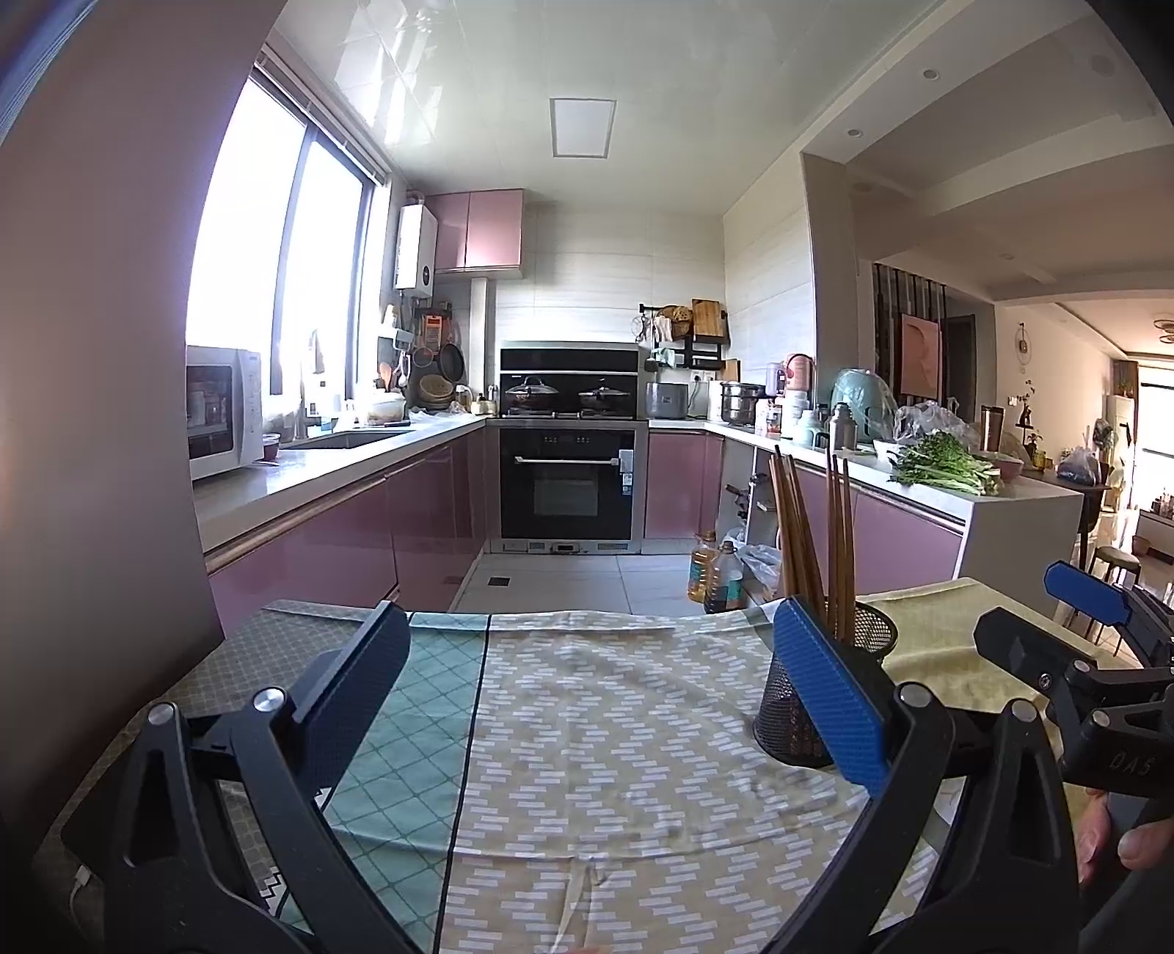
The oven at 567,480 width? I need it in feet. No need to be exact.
about 3 ft
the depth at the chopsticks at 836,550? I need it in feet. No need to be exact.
about 1 ft
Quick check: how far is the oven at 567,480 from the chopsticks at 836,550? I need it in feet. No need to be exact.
about 7 ft
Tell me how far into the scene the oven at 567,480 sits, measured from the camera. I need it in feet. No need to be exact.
about 8 ft
